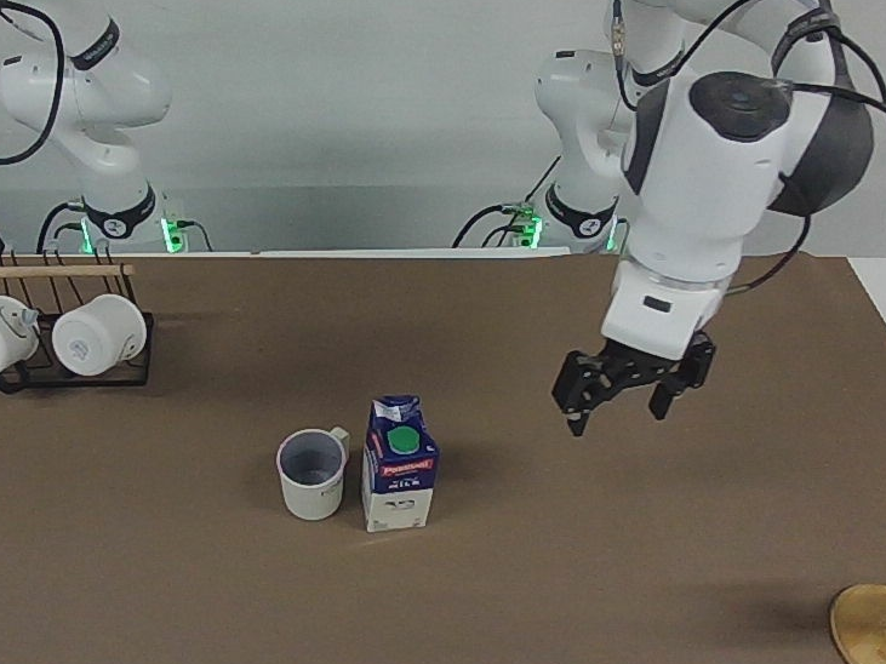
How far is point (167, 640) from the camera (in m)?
0.868
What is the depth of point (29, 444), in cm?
102.1
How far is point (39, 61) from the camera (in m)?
1.078
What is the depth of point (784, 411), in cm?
107.7
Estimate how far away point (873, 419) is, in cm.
107.3
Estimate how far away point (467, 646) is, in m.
0.873
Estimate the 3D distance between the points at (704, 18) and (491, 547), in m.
0.621
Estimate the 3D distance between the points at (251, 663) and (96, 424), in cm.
40.8
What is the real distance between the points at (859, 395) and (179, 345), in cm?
101.7
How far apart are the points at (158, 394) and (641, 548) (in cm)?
69.1
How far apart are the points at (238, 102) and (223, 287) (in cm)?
69.6
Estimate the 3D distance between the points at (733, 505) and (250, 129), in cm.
132.2
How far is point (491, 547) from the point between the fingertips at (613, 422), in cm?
26.3
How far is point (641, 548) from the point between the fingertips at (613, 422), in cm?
26.5
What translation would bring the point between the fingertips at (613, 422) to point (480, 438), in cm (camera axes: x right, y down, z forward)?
-9.0, 3.1, 28.1
